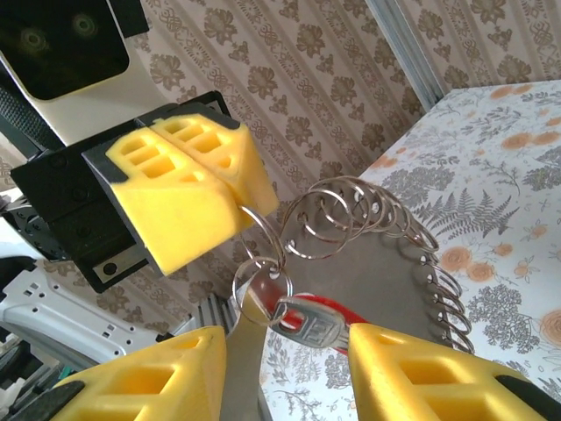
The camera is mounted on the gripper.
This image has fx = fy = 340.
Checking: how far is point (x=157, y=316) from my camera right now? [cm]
79.4 cm.

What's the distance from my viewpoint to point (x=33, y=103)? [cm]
13.1 cm.

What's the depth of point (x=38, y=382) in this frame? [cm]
108.4 cm.

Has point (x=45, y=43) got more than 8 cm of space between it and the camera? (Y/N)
Y.

